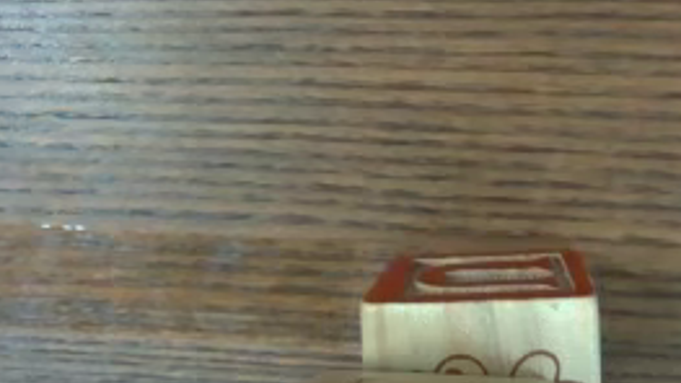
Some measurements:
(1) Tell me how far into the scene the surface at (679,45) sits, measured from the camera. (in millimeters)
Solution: It's 123 millimeters away.
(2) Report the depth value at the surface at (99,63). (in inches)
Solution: The camera is 5.5 inches from the surface at (99,63).
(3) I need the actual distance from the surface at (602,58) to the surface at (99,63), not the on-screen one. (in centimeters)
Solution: That's roughly 8.0 centimeters.
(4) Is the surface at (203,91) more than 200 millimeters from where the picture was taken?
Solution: No.
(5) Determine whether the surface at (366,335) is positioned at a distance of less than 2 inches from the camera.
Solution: No.
